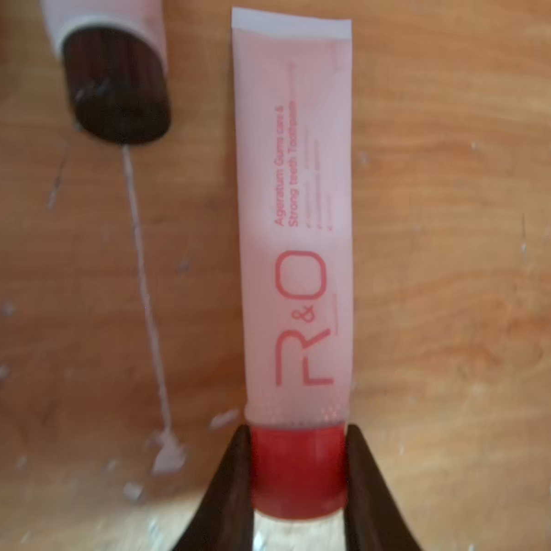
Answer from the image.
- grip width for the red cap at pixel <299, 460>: 2.3 centimeters
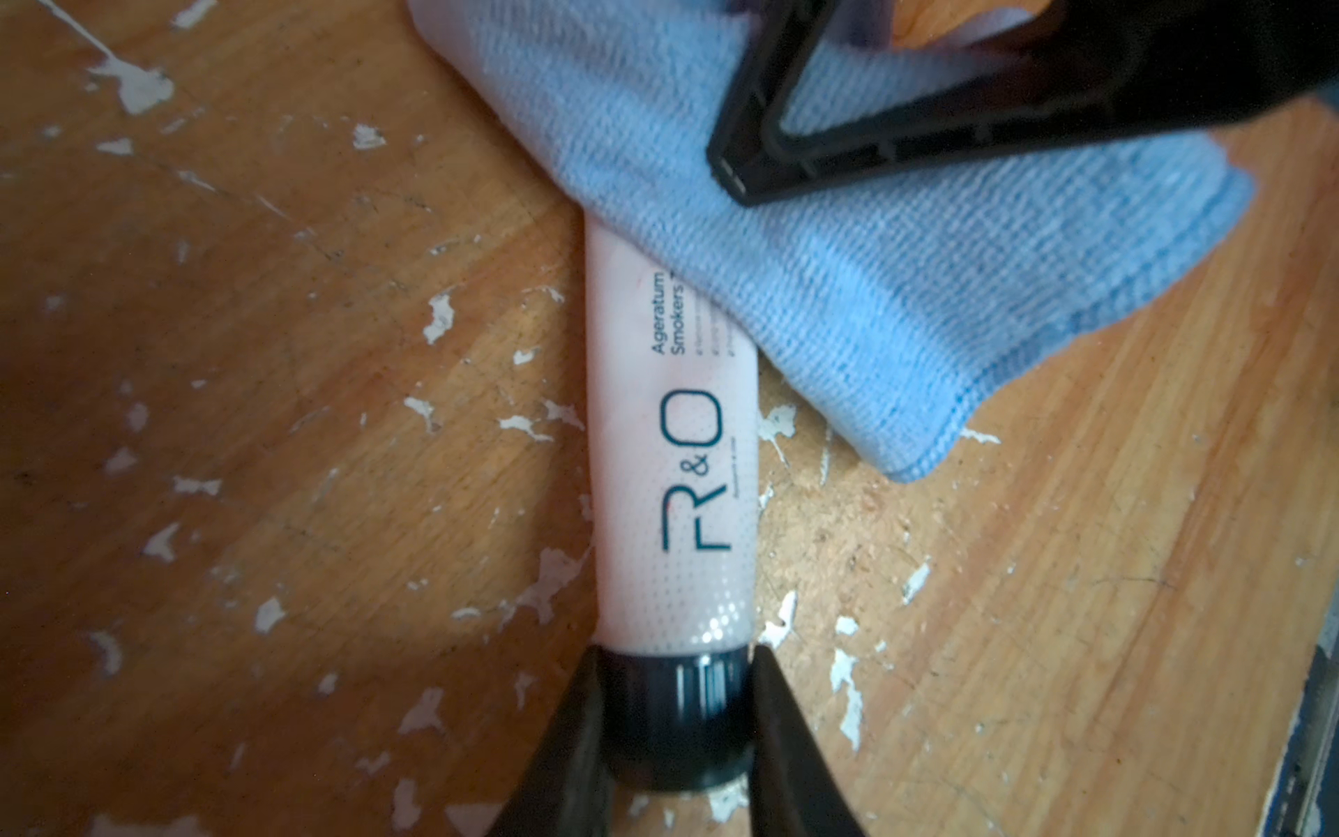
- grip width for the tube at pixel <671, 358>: 3.2 centimeters
